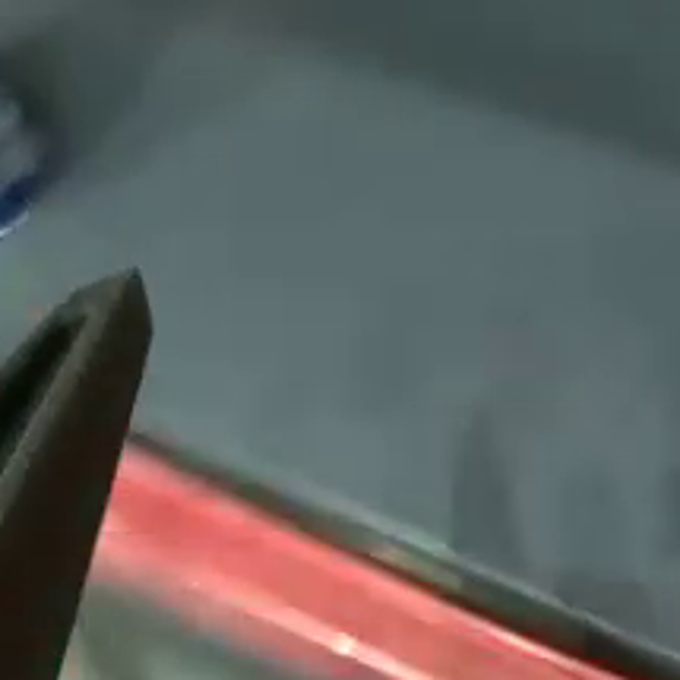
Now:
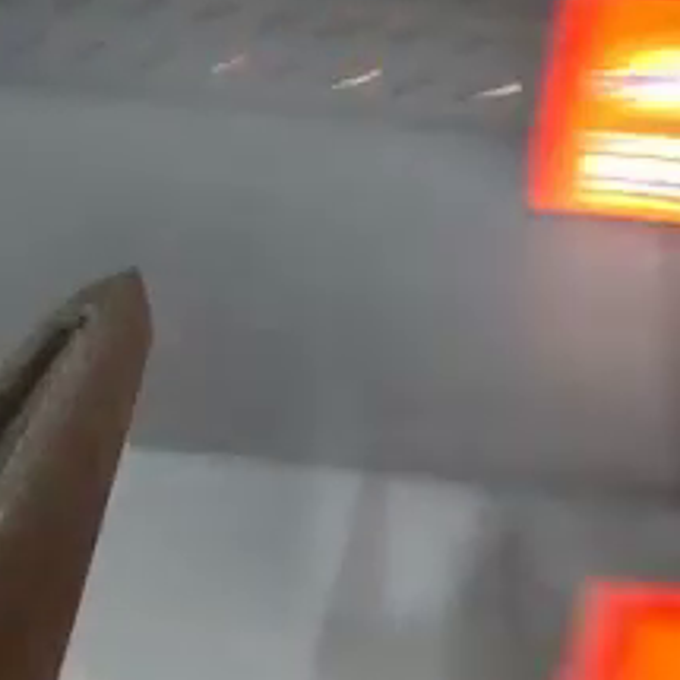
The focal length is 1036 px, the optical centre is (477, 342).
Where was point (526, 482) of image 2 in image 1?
out of view
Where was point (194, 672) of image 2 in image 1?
[575, 354]
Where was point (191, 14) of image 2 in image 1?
out of view
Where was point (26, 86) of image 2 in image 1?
out of view
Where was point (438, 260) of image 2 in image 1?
out of view
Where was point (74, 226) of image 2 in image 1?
out of view
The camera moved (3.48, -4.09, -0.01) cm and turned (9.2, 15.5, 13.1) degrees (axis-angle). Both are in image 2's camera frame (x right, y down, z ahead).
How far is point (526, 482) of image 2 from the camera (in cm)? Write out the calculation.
In image 1: out of view, so can't triangulate
Depth by eye ≈ 34.4 cm
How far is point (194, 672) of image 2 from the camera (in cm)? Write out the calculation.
In image 1: (575, 354)
Lens distortion: small
With the camera's turn undone = (575, 354) rotated by (-9.2, -15.5, -13.1) degrees = (314, 532)
Parallax in y = 532 − 672 = -140 px
Pixels from centre = 532 − 342 = 190 px
Depth = (focal length × move down − pixels from centre × move ahead) / parallax = (1036 × (-4.09) − 190 × (-0.01)) / (-140) = (-4237.24 − (-1.9)) / (-140) = -4235.34 / (-140) = 30.3 cm
